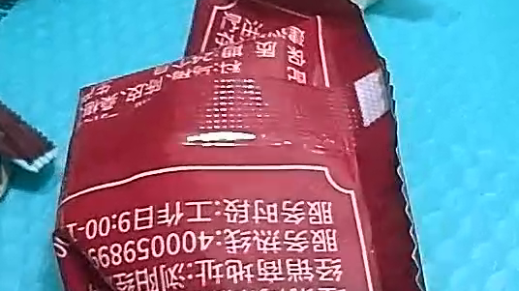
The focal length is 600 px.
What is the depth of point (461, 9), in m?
0.189
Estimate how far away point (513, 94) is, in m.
0.161
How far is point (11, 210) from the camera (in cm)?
15.6
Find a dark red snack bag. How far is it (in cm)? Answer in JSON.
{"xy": [254, 245], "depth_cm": 7.6}
